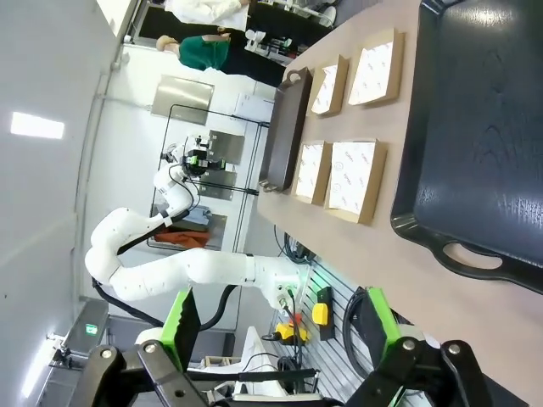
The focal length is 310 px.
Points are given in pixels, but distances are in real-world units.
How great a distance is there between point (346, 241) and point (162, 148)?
3.840 meters

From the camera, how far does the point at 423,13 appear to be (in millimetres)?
371

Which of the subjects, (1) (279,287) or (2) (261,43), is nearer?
(1) (279,287)

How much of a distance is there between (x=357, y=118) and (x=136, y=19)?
4469 millimetres

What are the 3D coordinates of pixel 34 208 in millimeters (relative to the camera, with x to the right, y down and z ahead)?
(-2240, -24, 2244)

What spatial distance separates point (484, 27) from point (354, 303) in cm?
63.3

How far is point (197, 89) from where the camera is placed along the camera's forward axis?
3944 millimetres

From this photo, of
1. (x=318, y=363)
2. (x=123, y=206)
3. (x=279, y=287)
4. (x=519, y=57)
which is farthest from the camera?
(x=123, y=206)

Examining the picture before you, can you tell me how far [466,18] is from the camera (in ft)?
1.028

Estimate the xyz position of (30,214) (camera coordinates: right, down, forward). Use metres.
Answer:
(-2.225, 0.031, 2.167)

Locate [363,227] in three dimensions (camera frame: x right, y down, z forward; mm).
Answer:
(152, 29, 516)

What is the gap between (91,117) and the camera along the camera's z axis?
3.336m

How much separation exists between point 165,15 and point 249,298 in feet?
13.795

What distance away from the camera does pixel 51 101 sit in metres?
2.176

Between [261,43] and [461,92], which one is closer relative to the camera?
[461,92]

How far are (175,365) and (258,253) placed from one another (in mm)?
3880

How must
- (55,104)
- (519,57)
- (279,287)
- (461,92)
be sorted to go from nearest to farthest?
(519,57), (461,92), (279,287), (55,104)

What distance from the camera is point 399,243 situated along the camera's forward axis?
0.424 m

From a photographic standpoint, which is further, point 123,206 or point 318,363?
point 123,206

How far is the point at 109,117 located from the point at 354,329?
161.84 inches

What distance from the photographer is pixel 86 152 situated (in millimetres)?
3382

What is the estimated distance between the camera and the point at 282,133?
0.982 meters

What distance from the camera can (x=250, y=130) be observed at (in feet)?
13.892
